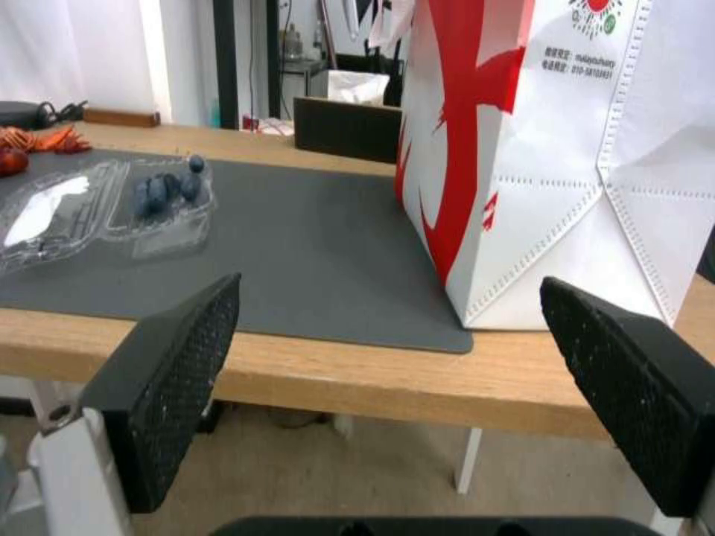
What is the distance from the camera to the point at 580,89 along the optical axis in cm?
22.7

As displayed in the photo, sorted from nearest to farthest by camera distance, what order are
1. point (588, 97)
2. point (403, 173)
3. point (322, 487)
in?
point (588, 97) < point (403, 173) < point (322, 487)

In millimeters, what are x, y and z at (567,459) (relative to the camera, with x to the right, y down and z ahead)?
(716, 479, 1218)

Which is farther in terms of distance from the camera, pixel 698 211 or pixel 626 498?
pixel 626 498

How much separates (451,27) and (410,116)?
12.2 cm

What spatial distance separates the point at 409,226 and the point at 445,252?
140 millimetres

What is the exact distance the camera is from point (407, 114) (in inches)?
16.84

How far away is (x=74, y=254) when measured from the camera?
338 mm

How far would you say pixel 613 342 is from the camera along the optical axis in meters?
0.087

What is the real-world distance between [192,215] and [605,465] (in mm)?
1419

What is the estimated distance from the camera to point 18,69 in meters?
0.818

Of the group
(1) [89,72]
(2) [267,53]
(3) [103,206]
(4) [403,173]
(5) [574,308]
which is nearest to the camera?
(5) [574,308]

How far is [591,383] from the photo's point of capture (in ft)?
0.320

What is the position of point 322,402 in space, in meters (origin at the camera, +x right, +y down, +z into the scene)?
(-0.023, 0.064, 0.234)

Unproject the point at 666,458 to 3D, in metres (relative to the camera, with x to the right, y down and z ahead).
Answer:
(0.063, 0.029, 0.073)

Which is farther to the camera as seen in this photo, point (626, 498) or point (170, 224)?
point (626, 498)

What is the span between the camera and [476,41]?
10.25 inches

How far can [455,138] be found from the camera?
292 millimetres

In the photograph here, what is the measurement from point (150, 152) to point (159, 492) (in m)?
0.681

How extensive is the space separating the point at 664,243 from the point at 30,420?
159.1 centimetres

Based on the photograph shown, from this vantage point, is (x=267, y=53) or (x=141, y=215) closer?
(x=141, y=215)

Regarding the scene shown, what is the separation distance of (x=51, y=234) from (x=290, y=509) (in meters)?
0.884

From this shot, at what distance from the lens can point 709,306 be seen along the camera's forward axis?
368 millimetres
